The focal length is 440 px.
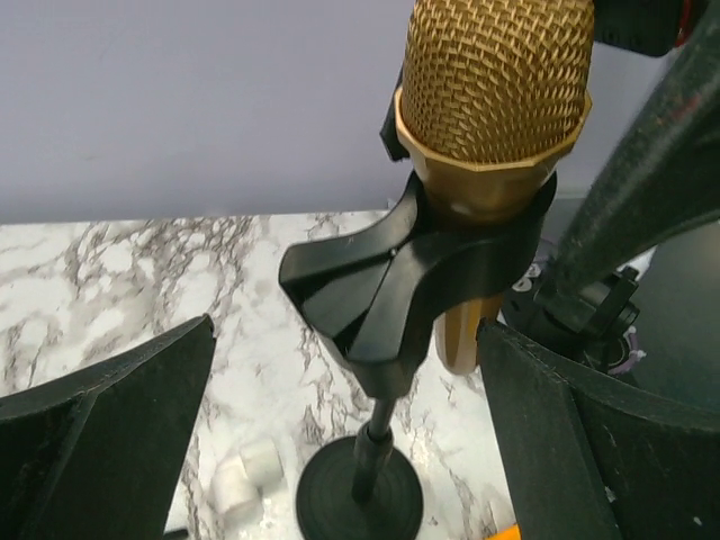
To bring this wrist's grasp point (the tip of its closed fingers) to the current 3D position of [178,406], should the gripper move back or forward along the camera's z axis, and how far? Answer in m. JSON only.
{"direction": "back", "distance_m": 0.026}

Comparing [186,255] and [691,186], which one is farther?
[186,255]

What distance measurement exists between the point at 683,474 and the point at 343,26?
0.547 meters

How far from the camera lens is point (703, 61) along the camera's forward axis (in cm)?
7.5

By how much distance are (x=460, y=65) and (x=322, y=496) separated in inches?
14.29

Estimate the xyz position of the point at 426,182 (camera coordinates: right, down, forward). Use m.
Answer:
(0.019, -0.027, 0.128)

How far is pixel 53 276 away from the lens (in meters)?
0.524

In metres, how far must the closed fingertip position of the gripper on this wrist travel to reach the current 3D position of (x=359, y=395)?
0.319

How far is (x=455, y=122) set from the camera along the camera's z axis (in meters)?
0.107

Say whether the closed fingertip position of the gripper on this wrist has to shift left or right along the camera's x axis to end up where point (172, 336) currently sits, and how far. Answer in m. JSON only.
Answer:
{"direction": "left", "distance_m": 0.048}

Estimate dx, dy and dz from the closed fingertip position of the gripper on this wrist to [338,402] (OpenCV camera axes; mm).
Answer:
(-19, 109, 296)

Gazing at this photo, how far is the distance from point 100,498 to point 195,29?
1.709ft

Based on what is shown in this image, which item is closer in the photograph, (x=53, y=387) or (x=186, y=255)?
(x=53, y=387)

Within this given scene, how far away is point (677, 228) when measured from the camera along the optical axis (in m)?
0.098

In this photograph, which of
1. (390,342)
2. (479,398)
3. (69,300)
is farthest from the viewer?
(69,300)

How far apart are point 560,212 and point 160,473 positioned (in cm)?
68.7

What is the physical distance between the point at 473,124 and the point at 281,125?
517 millimetres

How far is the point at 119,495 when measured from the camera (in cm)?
9.4

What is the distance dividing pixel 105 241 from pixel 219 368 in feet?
0.848

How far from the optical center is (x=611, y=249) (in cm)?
8.9

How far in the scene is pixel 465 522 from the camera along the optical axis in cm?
37.8

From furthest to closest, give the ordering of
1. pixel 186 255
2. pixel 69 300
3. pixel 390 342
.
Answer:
pixel 186 255 → pixel 69 300 → pixel 390 342

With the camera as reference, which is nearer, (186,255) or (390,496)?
(390,496)

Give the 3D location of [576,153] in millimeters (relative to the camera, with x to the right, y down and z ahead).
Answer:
(340, -194, 697)

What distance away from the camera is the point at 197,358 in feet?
0.452

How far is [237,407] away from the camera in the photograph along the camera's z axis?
432mm

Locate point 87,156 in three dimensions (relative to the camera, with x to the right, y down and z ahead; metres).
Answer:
(-0.358, -0.154, 0.566)
